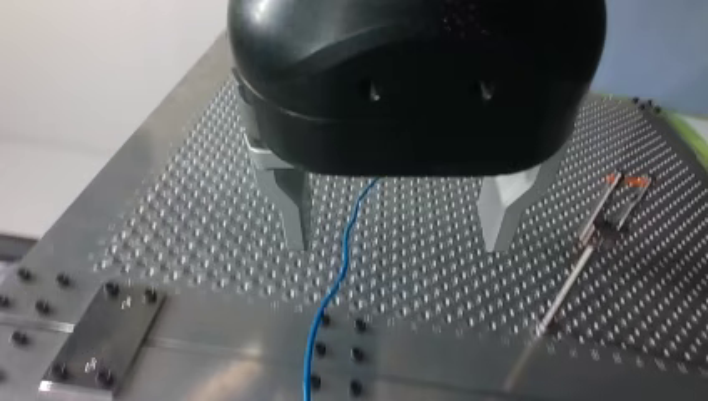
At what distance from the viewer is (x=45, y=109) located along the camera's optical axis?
1620mm

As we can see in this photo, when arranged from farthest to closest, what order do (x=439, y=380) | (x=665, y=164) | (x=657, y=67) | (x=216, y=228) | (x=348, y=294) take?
(x=657, y=67), (x=665, y=164), (x=216, y=228), (x=348, y=294), (x=439, y=380)

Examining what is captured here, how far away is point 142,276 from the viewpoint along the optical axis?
1.410ft

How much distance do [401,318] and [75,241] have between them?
294 millimetres

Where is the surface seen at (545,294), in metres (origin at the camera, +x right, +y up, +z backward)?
(0.179, -0.076, -0.492)

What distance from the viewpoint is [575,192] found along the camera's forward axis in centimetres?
65.9

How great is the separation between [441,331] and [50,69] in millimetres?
1578

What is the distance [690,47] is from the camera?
43.85 inches

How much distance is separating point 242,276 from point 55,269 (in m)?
0.150

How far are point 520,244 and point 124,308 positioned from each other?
390mm

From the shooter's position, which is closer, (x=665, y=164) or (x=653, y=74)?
(x=665, y=164)

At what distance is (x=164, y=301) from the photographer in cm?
41.2

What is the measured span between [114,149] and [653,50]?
1593mm

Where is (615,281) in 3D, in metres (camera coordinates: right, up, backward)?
(0.264, -0.067, -0.527)

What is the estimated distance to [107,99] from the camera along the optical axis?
1.589m

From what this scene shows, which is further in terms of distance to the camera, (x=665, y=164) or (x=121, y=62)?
(x=121, y=62)

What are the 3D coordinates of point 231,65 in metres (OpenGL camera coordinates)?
(-0.203, 0.238, -0.805)

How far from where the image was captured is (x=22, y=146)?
5.610ft

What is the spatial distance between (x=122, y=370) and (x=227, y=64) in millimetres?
573

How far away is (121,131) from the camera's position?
1660mm

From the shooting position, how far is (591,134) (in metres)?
0.813

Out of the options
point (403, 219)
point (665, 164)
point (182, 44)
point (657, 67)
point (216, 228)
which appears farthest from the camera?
point (182, 44)

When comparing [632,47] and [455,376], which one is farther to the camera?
[632,47]
